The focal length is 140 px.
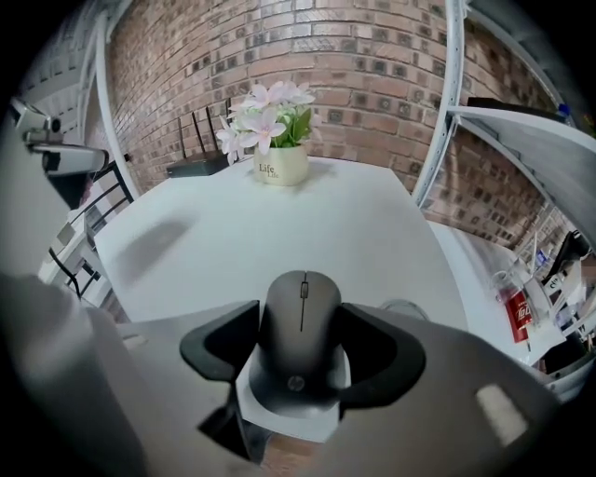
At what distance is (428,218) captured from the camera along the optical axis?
1.602ft

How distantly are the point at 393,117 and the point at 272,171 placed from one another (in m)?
0.430

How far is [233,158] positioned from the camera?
0.960ft

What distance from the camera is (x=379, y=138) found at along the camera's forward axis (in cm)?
38.2

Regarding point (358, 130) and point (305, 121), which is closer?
point (305, 121)

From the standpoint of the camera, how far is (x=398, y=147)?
379 millimetres

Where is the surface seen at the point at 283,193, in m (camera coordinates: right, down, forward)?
(-0.036, -0.080, 0.268)

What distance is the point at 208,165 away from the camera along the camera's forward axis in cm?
35.0

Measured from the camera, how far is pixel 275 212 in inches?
8.67

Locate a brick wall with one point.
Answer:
(372, 55)

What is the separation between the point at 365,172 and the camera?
372 millimetres

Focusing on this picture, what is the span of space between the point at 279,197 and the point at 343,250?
15.3cm

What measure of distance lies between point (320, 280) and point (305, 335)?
1.64 inches

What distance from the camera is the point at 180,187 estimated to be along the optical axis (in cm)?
32.4

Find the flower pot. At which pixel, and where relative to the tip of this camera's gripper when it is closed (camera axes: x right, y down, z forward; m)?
(278, 166), offset (-0.039, -0.188, 0.156)

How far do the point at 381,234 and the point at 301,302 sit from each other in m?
0.153

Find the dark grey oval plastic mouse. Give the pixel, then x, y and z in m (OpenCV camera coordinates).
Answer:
(302, 345), at (0.000, 0.069, 0.074)

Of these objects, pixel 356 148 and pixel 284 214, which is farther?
pixel 356 148

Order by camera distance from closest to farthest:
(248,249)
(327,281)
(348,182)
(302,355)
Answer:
(302,355)
(327,281)
(248,249)
(348,182)

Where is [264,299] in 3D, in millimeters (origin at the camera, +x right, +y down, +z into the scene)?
(-35, 61, 121)
